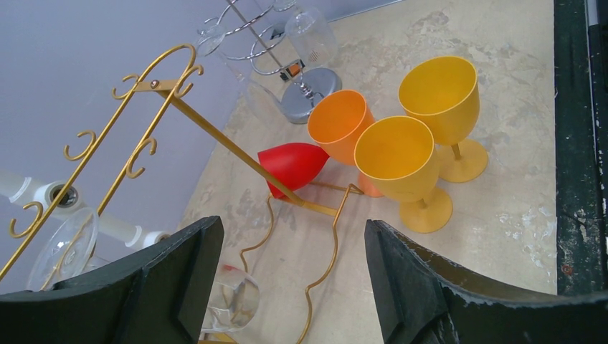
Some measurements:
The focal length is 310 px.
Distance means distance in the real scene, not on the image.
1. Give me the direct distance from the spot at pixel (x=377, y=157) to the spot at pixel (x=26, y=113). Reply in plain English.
From the spot at pixel (x=377, y=157) to the spot at pixel (x=26, y=113) it is 0.576 m.
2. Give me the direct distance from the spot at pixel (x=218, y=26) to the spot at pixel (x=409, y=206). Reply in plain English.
From the spot at pixel (x=218, y=26) to the spot at pixel (x=409, y=206) it is 0.678 m.
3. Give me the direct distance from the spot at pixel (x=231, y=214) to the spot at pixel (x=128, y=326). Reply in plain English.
From the spot at pixel (x=231, y=214) to the spot at pixel (x=128, y=326) it is 0.589 m.
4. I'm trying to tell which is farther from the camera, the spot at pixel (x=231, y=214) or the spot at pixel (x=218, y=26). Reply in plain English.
Of the pair the spot at pixel (x=231, y=214) and the spot at pixel (x=218, y=26), the one farther out is the spot at pixel (x=218, y=26).
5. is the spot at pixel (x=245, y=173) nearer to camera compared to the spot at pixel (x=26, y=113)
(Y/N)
N.
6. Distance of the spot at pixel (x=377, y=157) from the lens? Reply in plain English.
In this image, the depth of the spot at pixel (x=377, y=157) is roughly 0.366 m.
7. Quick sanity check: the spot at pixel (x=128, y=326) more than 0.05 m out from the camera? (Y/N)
Y.
